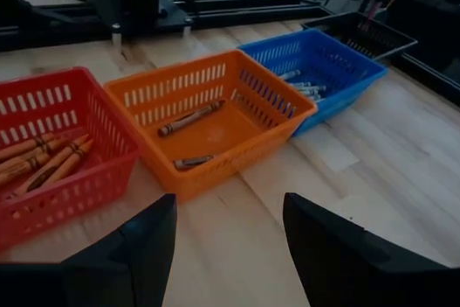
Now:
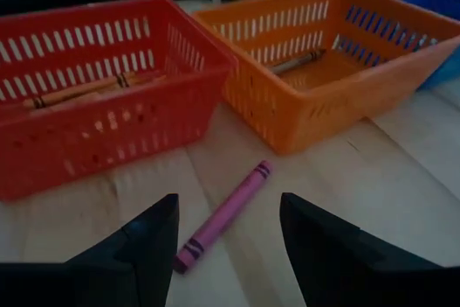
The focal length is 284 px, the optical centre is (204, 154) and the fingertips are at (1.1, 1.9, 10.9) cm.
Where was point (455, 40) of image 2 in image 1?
[304, 114]
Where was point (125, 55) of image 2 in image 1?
[48, 117]
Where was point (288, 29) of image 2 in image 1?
[192, 87]
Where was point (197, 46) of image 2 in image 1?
[113, 122]
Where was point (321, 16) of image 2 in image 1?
[220, 74]
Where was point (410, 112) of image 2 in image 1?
[273, 162]
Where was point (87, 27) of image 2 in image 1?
[7, 98]
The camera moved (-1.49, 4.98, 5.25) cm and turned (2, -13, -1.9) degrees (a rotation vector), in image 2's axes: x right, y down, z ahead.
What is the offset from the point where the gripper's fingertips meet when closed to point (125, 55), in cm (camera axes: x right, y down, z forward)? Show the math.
Same point in image 1: (48, 117)
Lens distortion: small
Corrected for the turn = (48, 117) rotated by (-2, 13, 1.9) degrees = (125, 126)
Shift in y = 126 - 55 = 71 px
Pixels from centre = 126 - 154 = -28 px
Depth = (focal length · move down - pixels from centre · move ahead) / shift = (284 · 4.98 - (-28) · 5.25) / 71 = (1414.32 - (-147)) / 71 = 1561.32 / 71 = 22.0 cm
Right of the camera = (x - centre x) · depth / focal length = (125 - 204) · 22.0 / 284 = -6.1 cm
Down from the camera = (y - centre y) · depth / focal length = (55 - 154) · 22.0 / 284 = -7.7 cm
Offset = (right, down, depth) - fingertips = (-6.1, -7.7, 22.0) - (1.1, 1.9, 10.9) = (-7.2, -9.6, 11.1) cm
Between the fingers? no
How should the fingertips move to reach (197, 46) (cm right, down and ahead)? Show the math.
Same point in image 1: (113, 122)
Lens distortion: small
Corrected for the turn = (113, 122) rotated by (-2, 13, 1.9) degrees = (181, 131)
Shift in y = 131 - 46 = 85 px
Pixels from centre = 131 - 154 = -23 px
Depth = (focal length · move down - pixels from centre · move ahead) / shift = (284 · 4.98 - (-23) · 5.25) / 85 = (1414.32 - (-120.75)) / 85 = 1535.07 / 85 = 18.1 cm
Right of the camera = (x - centre x) · depth / focal length = (197 - 204) · 18.1 / 284 = -0.4 cm
Down from the camera = (y - centre y) · depth / focal length = (46 - 154) · 18.1 / 284 = -6.9 cm
Offset = (right, down, depth) - fingertips = (-0.4, -6.9, 18.1) - (1.1, 1.9, 10.9) = (-1.5, -8.8, 7.2) cm
Between the fingers? no
